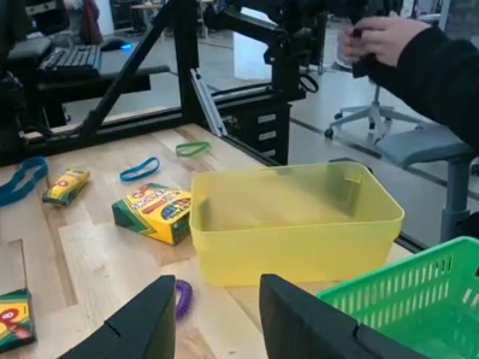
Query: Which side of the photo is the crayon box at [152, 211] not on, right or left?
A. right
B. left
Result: A. right
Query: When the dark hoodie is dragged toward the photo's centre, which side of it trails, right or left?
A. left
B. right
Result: B. right
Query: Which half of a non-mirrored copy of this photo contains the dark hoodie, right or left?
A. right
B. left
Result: A. right
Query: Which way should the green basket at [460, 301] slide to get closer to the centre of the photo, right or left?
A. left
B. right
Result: A. left
